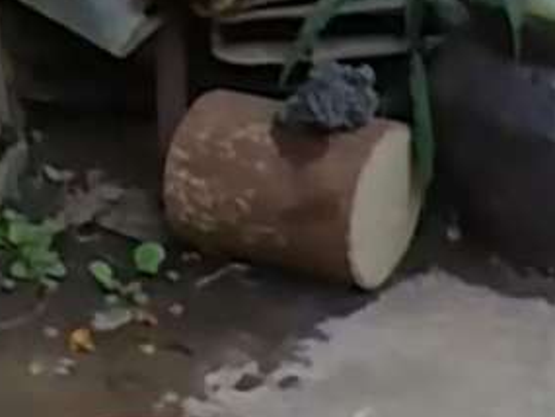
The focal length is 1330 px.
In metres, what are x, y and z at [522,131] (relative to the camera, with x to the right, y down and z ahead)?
(0.215, -0.067, 1.160)

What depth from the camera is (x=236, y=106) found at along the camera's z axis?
122.2cm

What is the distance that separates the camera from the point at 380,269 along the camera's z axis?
1232mm

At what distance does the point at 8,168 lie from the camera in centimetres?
137.0

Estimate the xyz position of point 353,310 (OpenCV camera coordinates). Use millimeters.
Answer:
(69, 93, 1210)

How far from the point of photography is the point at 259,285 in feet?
4.03

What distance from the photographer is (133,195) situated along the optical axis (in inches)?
52.43

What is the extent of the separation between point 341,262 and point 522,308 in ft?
0.58

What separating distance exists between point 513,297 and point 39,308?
43.5 centimetres

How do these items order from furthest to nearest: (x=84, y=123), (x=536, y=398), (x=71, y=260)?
(x=84, y=123), (x=71, y=260), (x=536, y=398)

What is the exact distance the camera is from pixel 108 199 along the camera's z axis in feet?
4.38

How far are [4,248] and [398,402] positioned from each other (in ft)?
1.30

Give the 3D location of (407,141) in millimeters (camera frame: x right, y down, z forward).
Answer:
(119, -61, 1206)

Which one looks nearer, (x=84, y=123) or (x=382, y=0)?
(x=382, y=0)

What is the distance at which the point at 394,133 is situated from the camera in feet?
3.88

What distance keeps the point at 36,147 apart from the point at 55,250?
247 mm

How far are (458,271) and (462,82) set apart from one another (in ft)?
0.60

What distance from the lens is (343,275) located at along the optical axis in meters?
1.20

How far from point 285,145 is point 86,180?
0.27 m

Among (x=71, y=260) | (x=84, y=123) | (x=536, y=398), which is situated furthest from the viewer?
(x=84, y=123)

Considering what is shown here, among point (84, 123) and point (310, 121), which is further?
point (84, 123)

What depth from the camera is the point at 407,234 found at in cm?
126.5

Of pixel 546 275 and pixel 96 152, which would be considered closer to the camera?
pixel 546 275
